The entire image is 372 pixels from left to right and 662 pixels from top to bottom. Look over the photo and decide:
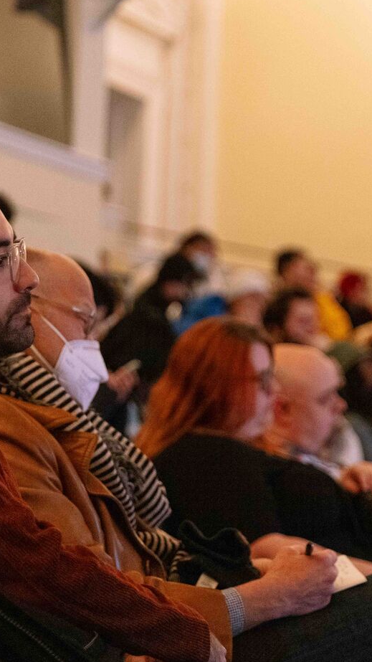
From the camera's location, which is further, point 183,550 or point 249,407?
point 249,407

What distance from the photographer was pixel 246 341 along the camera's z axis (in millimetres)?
2668

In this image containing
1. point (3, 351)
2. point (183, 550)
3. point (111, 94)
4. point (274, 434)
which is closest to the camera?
point (3, 351)

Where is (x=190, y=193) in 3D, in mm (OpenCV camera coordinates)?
(48, -1549, 12189)

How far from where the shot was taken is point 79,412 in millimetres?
1982

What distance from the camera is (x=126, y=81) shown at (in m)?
11.6

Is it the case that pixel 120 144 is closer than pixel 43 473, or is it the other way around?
pixel 43 473

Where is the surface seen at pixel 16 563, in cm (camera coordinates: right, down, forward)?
(-22, 30, 142)

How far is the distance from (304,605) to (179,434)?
2.39 ft

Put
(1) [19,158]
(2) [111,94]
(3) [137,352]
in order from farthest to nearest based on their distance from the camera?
(2) [111,94] > (1) [19,158] > (3) [137,352]

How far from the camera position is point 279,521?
2459 mm

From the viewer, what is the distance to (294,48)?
1227 cm

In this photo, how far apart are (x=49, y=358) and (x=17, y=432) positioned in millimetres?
290

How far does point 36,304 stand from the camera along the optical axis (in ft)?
6.89

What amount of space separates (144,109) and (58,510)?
10549 millimetres

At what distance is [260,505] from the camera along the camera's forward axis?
239cm

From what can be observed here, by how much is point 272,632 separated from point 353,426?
8.34ft

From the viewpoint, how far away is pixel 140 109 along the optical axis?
11955 mm

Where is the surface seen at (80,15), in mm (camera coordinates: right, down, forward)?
(-647, -1935, 6629)

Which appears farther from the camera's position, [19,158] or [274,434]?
[19,158]

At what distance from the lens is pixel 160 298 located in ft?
16.3

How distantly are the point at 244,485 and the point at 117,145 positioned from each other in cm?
998

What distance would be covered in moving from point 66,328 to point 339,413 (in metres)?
1.54
